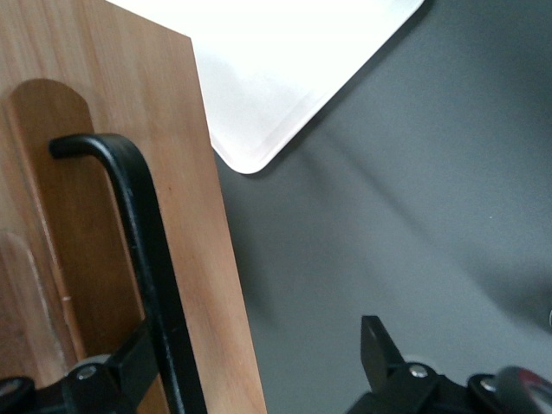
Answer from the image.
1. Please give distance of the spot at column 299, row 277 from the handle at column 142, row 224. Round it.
30 cm
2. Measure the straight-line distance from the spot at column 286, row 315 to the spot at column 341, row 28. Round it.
32 cm
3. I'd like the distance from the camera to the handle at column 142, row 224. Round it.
11 cm
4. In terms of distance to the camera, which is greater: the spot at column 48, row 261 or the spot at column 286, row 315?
The spot at column 286, row 315
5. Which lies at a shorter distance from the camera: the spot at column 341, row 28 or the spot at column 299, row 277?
The spot at column 341, row 28
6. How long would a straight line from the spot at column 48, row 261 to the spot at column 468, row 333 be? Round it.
36 cm
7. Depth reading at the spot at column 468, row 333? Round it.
33 cm
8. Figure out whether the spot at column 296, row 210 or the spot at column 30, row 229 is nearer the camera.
The spot at column 30, row 229
